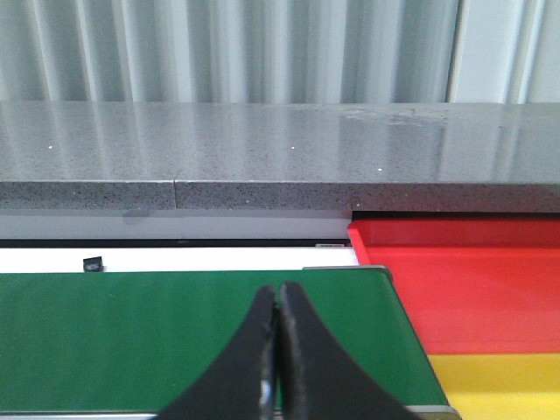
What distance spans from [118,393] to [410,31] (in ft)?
3.296

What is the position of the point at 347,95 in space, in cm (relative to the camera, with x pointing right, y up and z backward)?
(17.7, 26.1, -108.6)

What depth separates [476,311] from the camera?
43.4 cm

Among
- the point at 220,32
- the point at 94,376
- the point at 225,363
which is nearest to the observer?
the point at 225,363

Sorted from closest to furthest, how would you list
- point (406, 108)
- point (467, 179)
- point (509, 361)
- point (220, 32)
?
point (509, 361) < point (467, 179) < point (406, 108) < point (220, 32)

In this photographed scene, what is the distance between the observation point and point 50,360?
0.279 metres

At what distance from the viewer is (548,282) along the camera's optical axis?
0.483 metres

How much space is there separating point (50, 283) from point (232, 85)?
81.9cm

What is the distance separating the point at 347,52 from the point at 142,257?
0.737 metres

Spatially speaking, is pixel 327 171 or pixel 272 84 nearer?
pixel 327 171

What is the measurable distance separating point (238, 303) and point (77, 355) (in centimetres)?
11.4

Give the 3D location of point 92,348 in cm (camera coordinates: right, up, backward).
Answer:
(-12.3, -9.9, -28.9)

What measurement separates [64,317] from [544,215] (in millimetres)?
537

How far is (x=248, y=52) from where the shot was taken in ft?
3.556

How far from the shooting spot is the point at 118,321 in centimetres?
31.5

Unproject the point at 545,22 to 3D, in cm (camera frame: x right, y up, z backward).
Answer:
(59.6, 39.5, -96.5)

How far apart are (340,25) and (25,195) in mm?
770

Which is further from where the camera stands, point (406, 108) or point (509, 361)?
point (406, 108)

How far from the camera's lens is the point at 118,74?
3.647 ft

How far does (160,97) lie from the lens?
114.0cm

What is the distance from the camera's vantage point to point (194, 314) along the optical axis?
32.2cm

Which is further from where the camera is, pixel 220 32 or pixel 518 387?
pixel 220 32

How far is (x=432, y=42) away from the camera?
3.327 ft
